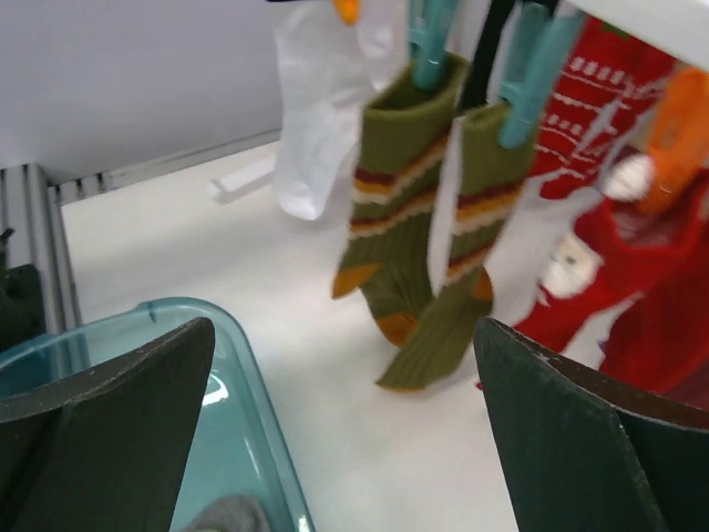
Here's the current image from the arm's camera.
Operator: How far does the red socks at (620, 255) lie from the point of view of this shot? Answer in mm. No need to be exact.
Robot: 187 mm or so.
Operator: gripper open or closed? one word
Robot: Open
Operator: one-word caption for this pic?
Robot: Laundry
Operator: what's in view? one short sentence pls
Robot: Olive, red and white socks hanging from clips, a teal bin with something grey in it, and two dark gripper fingers.
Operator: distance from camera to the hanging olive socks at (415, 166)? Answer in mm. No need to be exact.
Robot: It's about 255 mm away.
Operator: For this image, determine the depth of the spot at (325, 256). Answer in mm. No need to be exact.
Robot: About 559 mm from the camera.
